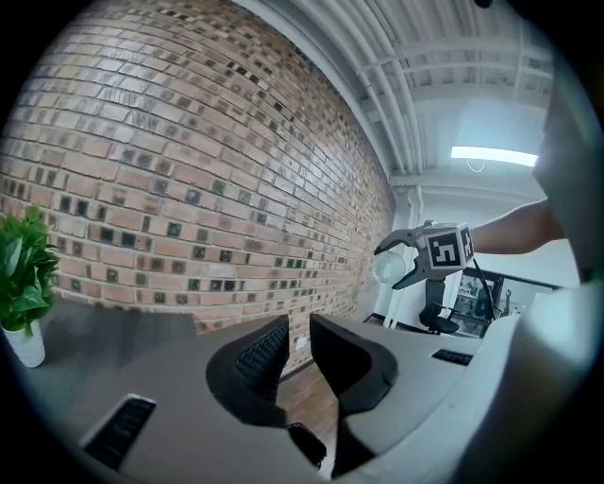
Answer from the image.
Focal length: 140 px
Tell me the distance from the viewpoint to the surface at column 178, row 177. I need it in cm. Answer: 34.6 centimetres
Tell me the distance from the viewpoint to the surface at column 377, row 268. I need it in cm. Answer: 30.1 centimetres
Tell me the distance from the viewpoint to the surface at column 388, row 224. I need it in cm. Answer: 217.4 centimetres
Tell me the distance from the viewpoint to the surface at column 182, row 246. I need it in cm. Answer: 39.0 centimetres
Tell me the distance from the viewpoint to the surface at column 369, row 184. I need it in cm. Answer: 137.0 centimetres
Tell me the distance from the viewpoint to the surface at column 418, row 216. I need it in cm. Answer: 203.2 centimetres
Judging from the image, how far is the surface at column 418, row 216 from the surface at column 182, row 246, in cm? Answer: 294.9 centimetres
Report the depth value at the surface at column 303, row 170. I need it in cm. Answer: 70.8 centimetres
